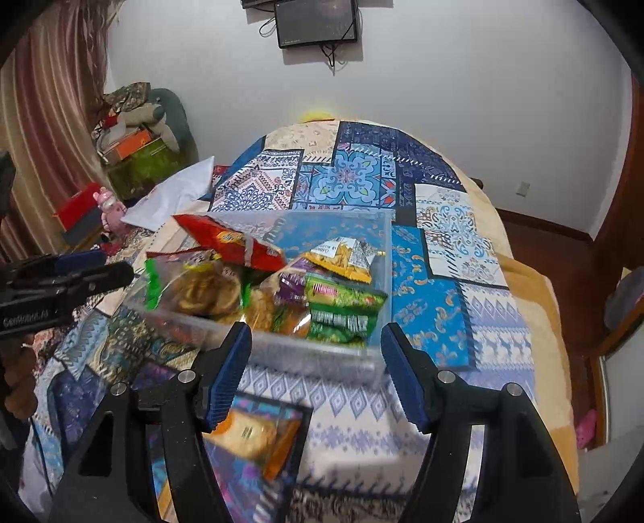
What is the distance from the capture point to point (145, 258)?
14.73 inches

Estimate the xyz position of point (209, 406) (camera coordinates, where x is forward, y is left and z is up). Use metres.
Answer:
(0.064, 0.033, -0.044)

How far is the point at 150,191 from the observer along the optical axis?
3.349 ft

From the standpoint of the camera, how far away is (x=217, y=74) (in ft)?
3.510

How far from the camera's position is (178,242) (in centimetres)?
40.2

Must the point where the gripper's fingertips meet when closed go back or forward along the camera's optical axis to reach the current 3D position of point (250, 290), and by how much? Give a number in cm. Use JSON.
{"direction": "forward", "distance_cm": 7.3}

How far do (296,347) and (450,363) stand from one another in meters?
0.143

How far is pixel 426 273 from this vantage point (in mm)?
274

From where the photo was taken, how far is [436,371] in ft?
0.245

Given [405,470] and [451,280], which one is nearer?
[405,470]

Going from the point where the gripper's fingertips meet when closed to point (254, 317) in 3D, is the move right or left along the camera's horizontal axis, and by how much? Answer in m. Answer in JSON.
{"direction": "left", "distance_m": 0.049}

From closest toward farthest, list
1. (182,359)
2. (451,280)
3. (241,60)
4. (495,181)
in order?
(182,359)
(451,280)
(241,60)
(495,181)

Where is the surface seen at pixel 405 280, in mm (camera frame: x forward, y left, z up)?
(275, -105, -15)

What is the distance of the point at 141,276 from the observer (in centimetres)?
22.7

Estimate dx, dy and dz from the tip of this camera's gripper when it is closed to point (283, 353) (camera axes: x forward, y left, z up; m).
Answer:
(0.044, 0.023, -0.026)

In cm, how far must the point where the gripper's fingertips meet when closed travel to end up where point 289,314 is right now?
7.7

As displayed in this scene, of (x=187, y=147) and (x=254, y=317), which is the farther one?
(x=187, y=147)

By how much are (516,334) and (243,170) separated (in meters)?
0.535

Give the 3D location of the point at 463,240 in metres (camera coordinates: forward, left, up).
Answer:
(0.314, -0.217, 0.038)

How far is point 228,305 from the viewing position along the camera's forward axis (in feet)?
0.643

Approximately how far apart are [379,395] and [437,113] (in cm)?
133.9

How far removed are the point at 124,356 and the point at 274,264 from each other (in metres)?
0.241

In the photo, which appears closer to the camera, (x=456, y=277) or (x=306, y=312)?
(x=306, y=312)

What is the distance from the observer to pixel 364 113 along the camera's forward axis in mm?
1115

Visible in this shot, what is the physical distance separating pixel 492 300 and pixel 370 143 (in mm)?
411

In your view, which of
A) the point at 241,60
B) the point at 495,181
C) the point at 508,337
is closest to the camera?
the point at 508,337

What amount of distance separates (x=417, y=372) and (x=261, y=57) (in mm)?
1513
